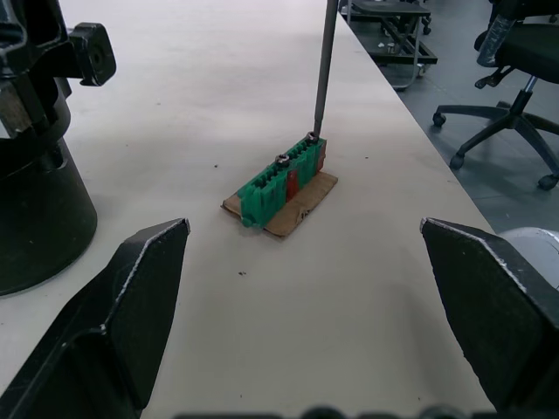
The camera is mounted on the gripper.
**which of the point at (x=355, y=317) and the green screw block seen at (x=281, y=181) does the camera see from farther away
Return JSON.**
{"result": "green screw block seen at (x=281, y=181)"}

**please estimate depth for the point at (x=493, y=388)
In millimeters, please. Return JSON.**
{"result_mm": 66}

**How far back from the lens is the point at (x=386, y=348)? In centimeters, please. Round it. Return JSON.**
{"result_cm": 9}

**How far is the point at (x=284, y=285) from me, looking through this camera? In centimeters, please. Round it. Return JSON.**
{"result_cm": 10}

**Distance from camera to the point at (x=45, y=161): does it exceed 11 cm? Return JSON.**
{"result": false}

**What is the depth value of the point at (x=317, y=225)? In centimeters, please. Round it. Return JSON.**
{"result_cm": 12}

